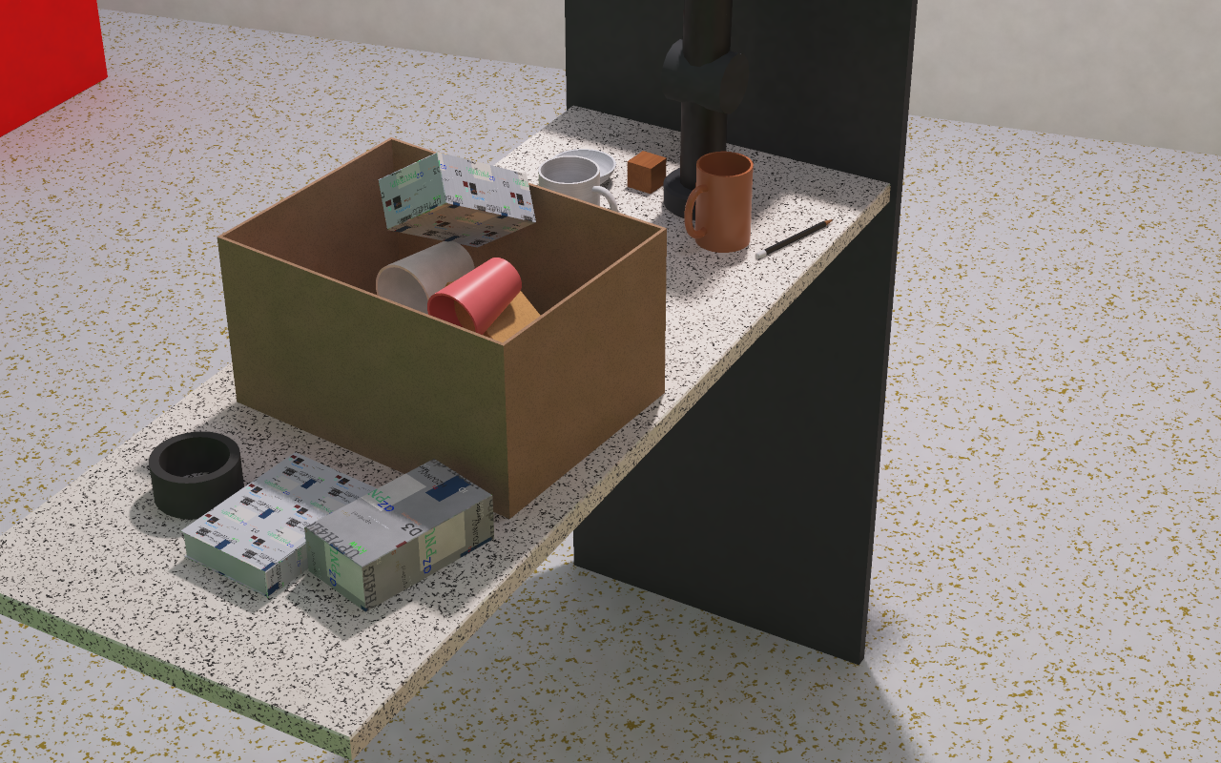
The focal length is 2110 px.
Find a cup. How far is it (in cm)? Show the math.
Location: (478, 294)
Endpoints: (463, 277), (491, 323)
Apparent size = sqrt((491 - 463)^2 + (323 - 277)^2) = 54 px
Real size: about 5.9 cm
Depth = focal length * real size / apparent size = 2110 * 5.9 / 54 = 230.5 cm
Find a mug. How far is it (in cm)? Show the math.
Location: (721, 202)
Endpoints: (716, 252), (720, 152)
Apparent size = sqrt((720 - 716)^2 + (252 - 152)^2) = 100 px
Real size: about 13.2 cm
Depth = focal length * real size / apparent size = 2110 * 13.2 / 100 = 278.5 cm
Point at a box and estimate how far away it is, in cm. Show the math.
Location: (456, 200)
Endpoints: (379, 184), (534, 214)
Apparent size = sqrt((534 - 379)^2 + (214 - 184)^2) = 158 px
Real size: about 18.5 cm
Depth = focal length * real size / apparent size = 2110 * 18.5 / 158 = 247.1 cm
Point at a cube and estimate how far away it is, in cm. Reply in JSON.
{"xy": [647, 172], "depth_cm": 287.3}
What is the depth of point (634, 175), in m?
2.889
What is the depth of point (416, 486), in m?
2.218
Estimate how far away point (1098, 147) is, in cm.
491.2
